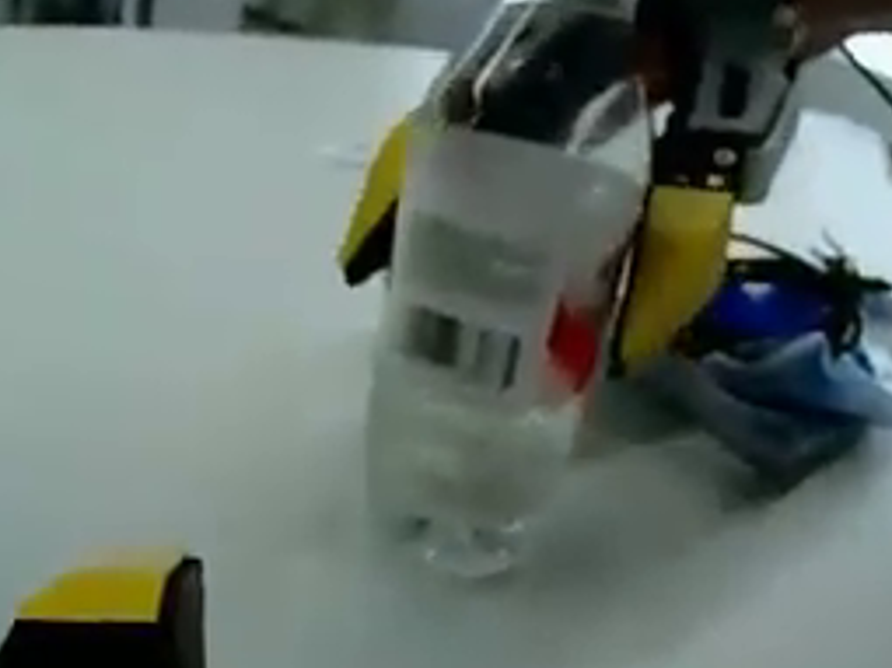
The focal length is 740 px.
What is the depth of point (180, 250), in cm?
33.2
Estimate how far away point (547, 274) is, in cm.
15.7
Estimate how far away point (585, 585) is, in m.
0.20
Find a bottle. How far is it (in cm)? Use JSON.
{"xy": [526, 138], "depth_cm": 15.0}
